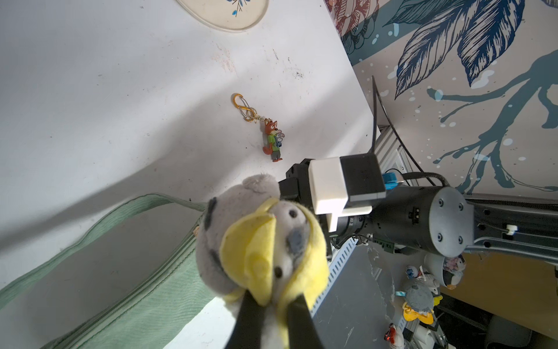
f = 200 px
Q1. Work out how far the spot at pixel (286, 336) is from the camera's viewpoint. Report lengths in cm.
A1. The camera is 7.2 cm from the spot at pixel (286, 336).

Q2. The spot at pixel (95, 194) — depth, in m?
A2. It's roughly 0.260 m from the lens.

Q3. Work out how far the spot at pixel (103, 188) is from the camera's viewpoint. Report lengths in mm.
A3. The depth is 265 mm.

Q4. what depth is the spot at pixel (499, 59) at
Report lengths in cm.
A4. About 40.7 cm.

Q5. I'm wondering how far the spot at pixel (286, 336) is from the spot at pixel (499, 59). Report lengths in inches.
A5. The distance is about 25.0 in.

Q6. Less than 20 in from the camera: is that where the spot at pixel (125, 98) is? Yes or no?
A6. Yes

